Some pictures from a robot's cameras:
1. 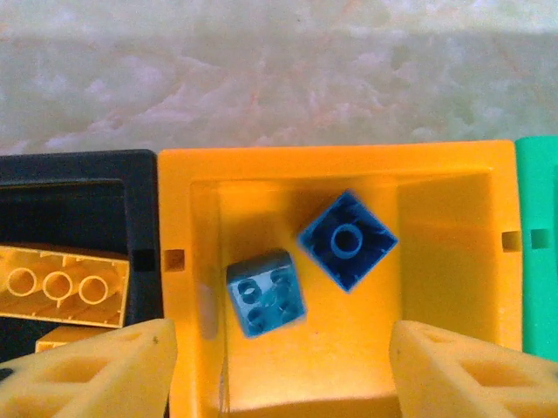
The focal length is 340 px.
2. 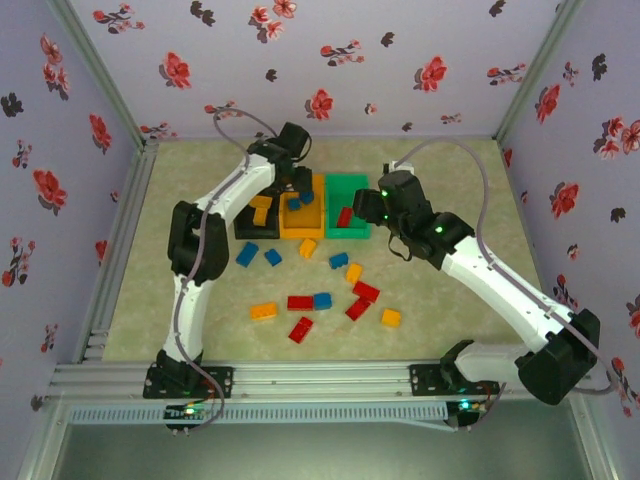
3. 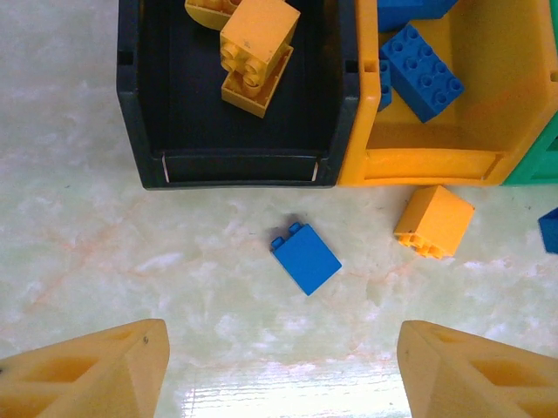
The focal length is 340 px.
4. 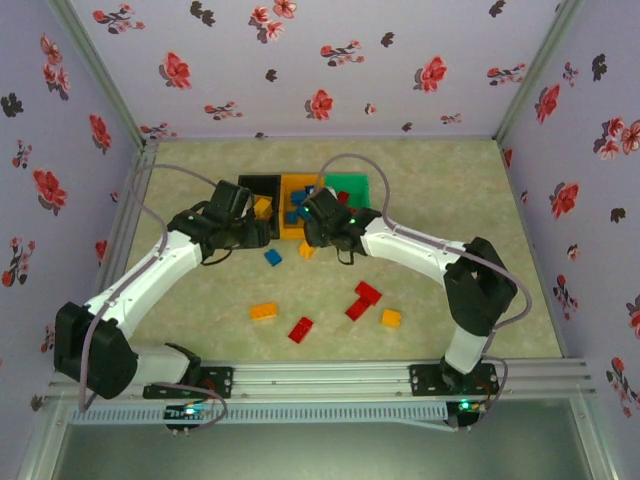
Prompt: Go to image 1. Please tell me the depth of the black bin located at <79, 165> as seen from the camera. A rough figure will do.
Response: 4 in

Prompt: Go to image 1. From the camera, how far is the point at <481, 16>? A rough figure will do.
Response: 8 in

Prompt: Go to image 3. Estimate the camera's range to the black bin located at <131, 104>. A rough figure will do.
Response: 7 in

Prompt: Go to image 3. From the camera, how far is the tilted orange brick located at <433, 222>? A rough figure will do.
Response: 9 in

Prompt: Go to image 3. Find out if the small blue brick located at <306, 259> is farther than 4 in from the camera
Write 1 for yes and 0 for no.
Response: 1

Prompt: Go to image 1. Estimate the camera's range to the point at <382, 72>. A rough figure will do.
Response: 8 in

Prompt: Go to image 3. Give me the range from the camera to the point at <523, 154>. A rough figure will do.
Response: 9 in

